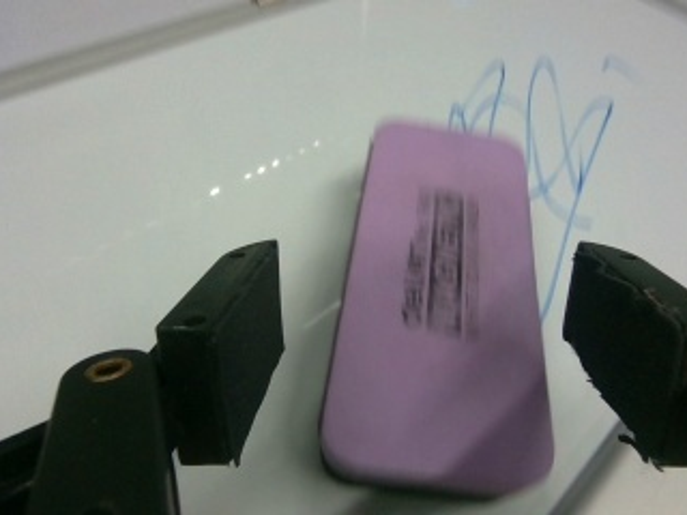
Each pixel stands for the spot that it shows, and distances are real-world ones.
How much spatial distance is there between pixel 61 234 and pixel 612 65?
0.269 m

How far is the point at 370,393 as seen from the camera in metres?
0.106

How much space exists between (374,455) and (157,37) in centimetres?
21.5

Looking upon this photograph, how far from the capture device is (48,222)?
16.3 centimetres

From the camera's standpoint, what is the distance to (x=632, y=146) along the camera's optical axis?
201 mm

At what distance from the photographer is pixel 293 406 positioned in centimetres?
13.1

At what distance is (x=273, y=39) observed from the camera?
0.761 feet

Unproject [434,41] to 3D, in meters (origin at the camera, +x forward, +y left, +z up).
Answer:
(0.241, -0.048, 0.113)

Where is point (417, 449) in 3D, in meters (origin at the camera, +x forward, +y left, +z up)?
(0.100, -0.016, -0.042)

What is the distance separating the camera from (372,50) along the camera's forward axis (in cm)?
23.2

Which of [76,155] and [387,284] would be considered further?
[76,155]

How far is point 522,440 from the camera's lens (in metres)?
0.101

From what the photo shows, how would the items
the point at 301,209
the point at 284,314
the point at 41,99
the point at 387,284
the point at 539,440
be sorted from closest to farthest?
1. the point at 539,440
2. the point at 387,284
3. the point at 284,314
4. the point at 301,209
5. the point at 41,99

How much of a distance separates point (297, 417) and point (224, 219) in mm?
74

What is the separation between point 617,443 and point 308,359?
0.092 metres

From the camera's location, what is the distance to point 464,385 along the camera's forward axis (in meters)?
0.107

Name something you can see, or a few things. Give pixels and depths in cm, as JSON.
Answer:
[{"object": "purple block eraser", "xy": [443, 322], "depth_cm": 11.6}]

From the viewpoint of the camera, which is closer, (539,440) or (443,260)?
(539,440)
